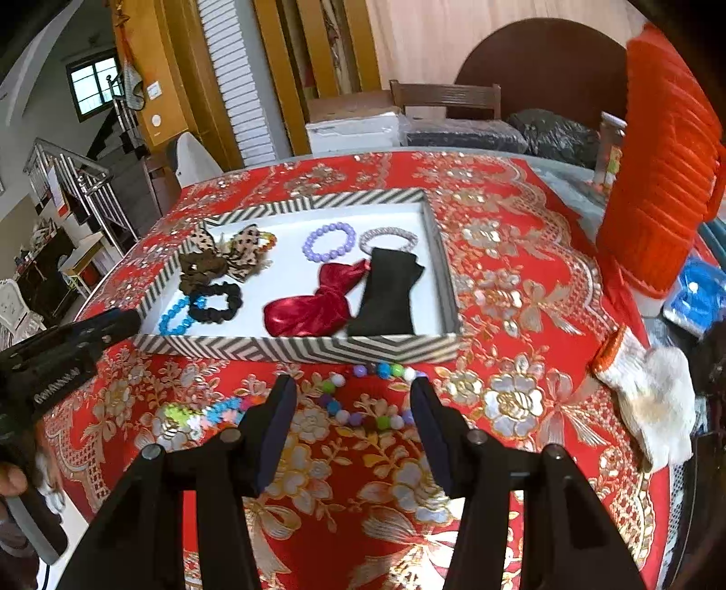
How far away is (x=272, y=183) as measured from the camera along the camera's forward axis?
1.721 ft

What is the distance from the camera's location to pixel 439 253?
249 mm

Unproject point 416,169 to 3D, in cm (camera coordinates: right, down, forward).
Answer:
(12.2, -26.0, 45.7)

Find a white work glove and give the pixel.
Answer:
(649, 395)

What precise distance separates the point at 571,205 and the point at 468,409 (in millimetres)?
422

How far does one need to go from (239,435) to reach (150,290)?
0.299 m

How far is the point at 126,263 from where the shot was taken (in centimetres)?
44.2

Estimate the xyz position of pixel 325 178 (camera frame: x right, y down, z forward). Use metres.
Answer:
(-0.049, -0.255, 0.491)

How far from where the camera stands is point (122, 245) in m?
1.759

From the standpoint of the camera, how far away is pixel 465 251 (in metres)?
0.281

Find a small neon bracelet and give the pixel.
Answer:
[204, 415]

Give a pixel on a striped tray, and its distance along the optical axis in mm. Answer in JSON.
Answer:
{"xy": [295, 351], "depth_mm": 199}

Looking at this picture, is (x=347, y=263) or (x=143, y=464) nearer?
(x=143, y=464)

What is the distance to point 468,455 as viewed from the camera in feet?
0.227

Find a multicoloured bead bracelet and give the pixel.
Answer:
(363, 400)

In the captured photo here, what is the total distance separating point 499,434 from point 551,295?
15.4 centimetres

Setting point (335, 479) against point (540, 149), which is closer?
point (335, 479)

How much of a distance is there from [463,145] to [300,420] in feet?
2.284

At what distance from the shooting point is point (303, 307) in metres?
0.231

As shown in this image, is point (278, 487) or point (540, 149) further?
point (540, 149)

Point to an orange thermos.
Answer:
[663, 173]

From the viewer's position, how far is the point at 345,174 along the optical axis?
1.591ft
